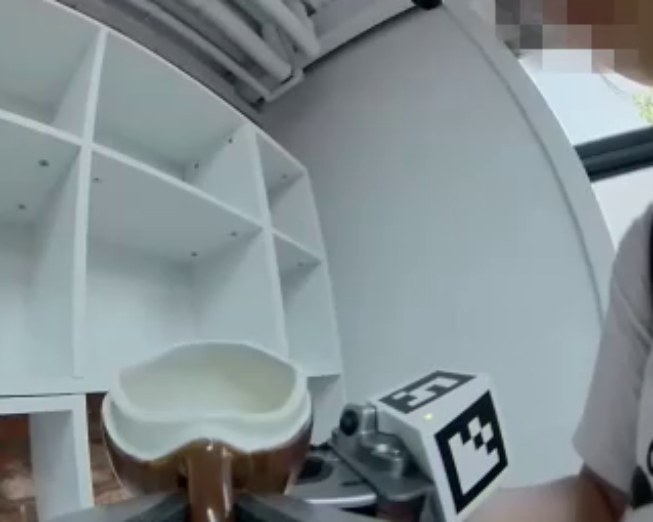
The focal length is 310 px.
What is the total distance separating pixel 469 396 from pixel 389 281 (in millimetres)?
1046

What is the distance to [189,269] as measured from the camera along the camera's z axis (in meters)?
0.74

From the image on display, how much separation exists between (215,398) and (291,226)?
914 millimetres

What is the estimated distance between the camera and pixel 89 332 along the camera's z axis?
449 mm

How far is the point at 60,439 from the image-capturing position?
20.9 centimetres

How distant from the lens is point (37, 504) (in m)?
0.23

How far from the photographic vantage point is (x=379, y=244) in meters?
1.25

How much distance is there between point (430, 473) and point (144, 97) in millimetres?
810

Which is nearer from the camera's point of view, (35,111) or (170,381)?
(170,381)

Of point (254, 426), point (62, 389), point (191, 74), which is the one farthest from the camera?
point (191, 74)

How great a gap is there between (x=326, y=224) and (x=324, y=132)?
1.506 feet

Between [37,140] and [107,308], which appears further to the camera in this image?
[107,308]

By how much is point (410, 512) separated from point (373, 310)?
107.8 centimetres

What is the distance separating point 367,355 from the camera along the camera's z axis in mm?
1161

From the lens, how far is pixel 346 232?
1.33 meters

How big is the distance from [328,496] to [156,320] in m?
0.60

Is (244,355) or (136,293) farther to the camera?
(136,293)

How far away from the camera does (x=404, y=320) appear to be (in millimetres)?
1141

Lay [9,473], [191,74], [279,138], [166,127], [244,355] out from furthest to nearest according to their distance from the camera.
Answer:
[279,138], [191,74], [166,127], [9,473], [244,355]

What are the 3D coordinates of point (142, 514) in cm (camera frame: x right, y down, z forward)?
(-4.5, 6.8, 5.4)

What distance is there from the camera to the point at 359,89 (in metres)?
1.47

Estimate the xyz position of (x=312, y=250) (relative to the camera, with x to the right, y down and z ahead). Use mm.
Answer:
(-38, -28, 869)

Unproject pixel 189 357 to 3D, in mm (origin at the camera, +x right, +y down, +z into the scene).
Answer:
(-57, 40, 117)
